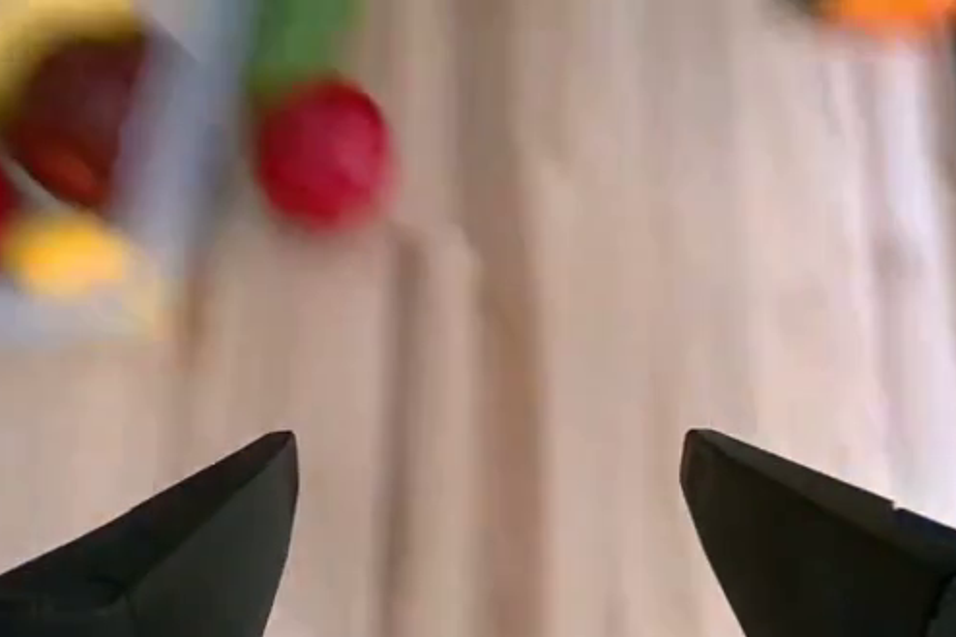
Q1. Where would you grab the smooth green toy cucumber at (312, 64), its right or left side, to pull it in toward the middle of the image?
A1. right

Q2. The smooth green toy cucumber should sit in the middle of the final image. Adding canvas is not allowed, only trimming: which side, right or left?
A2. right

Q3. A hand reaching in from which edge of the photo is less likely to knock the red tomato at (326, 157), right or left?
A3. right

